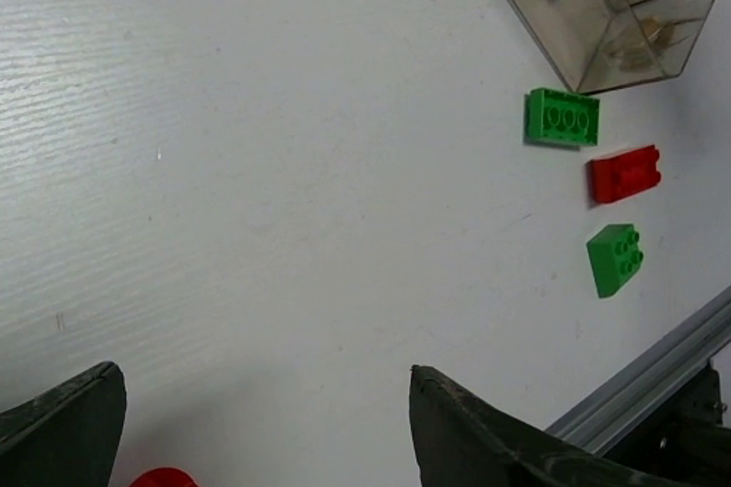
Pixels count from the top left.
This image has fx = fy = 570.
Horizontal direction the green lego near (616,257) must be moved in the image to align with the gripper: left.
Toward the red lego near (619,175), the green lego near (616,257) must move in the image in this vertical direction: up.
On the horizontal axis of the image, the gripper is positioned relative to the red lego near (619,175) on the left.
